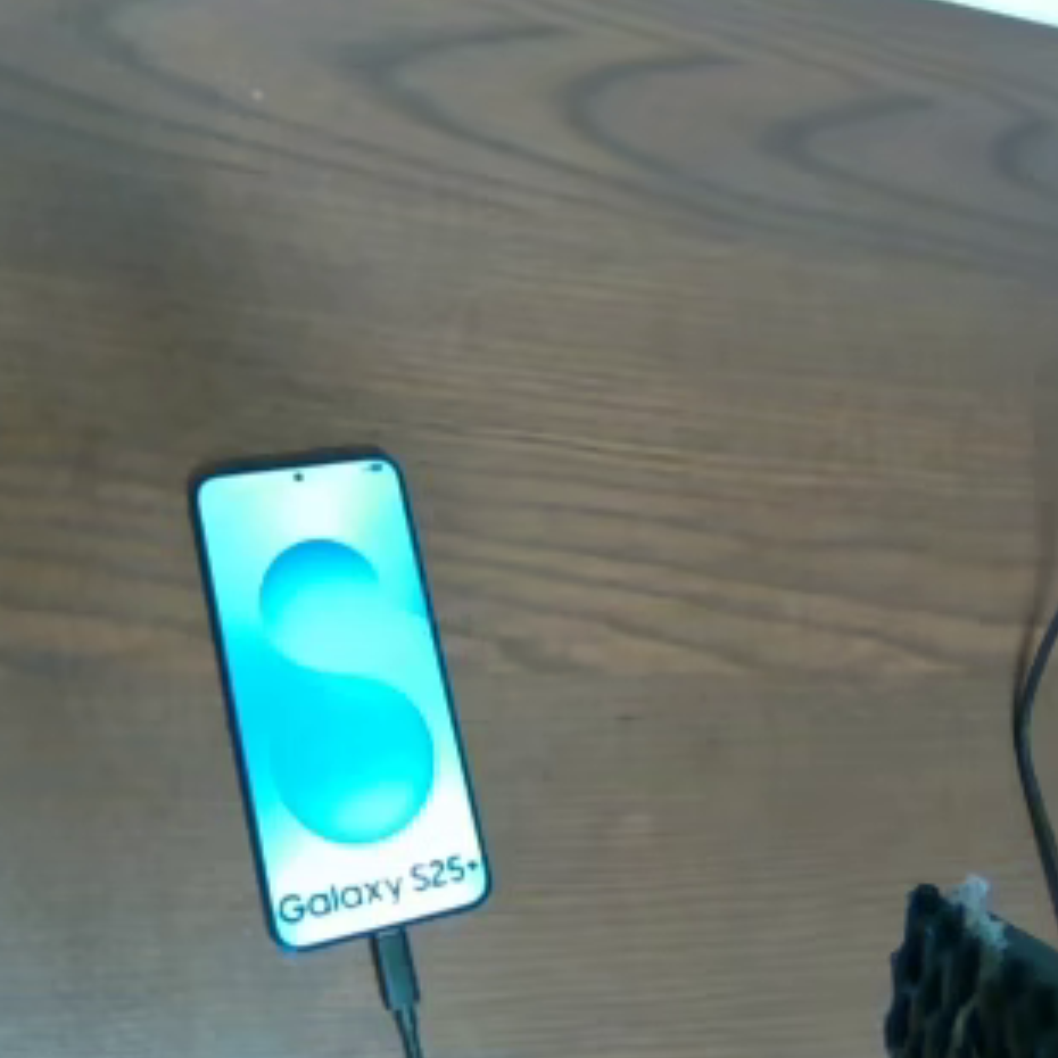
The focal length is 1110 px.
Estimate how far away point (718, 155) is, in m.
0.493
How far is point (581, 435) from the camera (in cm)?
43.2
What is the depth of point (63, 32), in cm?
40.9
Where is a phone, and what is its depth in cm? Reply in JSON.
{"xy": [366, 841], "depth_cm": 35.7}
